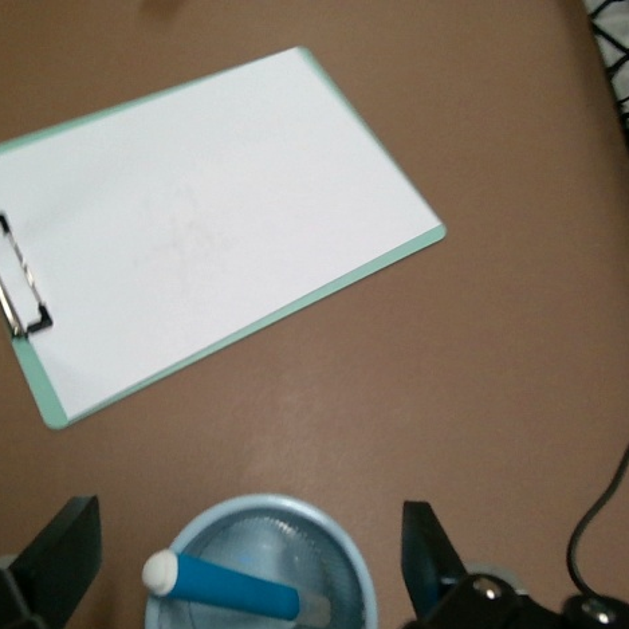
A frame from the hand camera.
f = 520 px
Which way is the marker located at x=236, y=586, left or right of the gripper jaws?

left

What is the depth gap between the gripper fingertips and the marker located at x=236, y=586, along the approach direction only (inches)?

roughly 1.6 inches

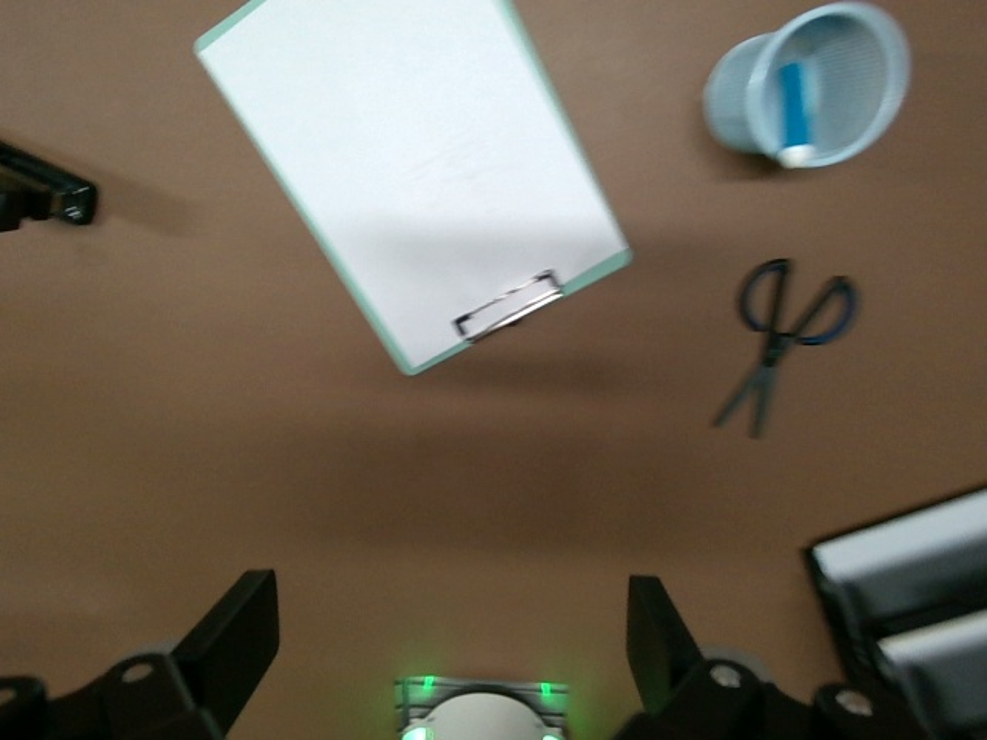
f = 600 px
Which way is the cup located at x=742, y=94, left or right of the gripper jaws?

right

What is the depth gap between the gripper fingertips and the cup located at x=742, y=94, along the approach direction only (inches)?

roughly 9.4 inches

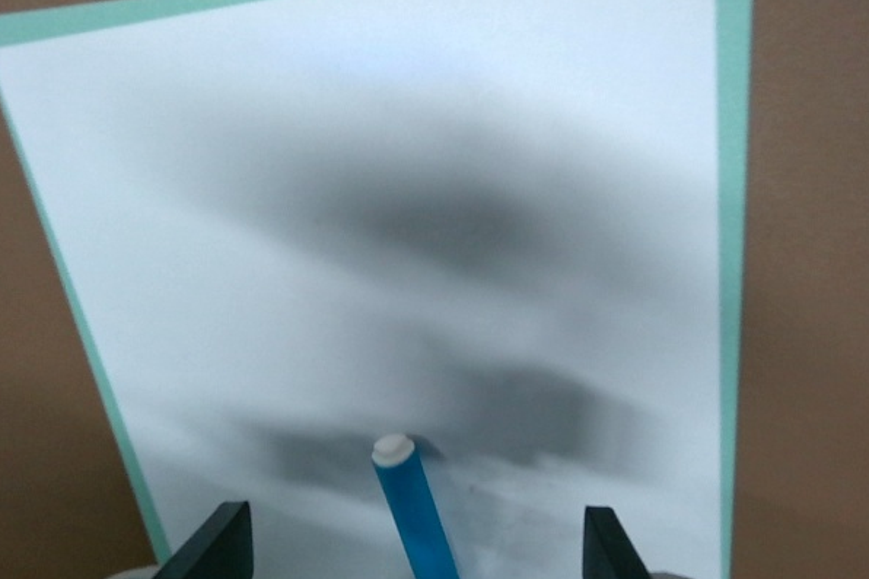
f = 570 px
What is the depth gap between the gripper fingertips and the blue marker located at x=422, y=544, along the approach direction only (inches)?

roughly 1.2 inches

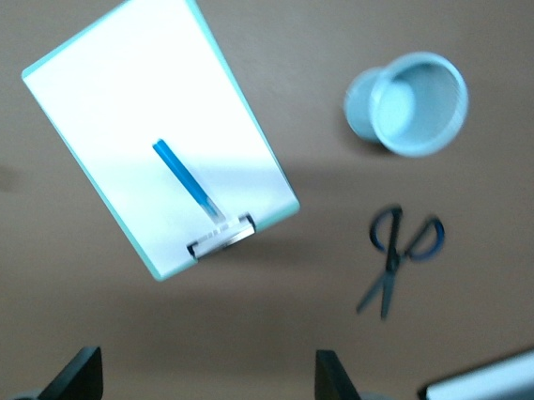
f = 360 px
What is the depth gap between the gripper fingertips and the white clipboard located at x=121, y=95, along the approach direction only (inches)?

roughly 11.7 inches

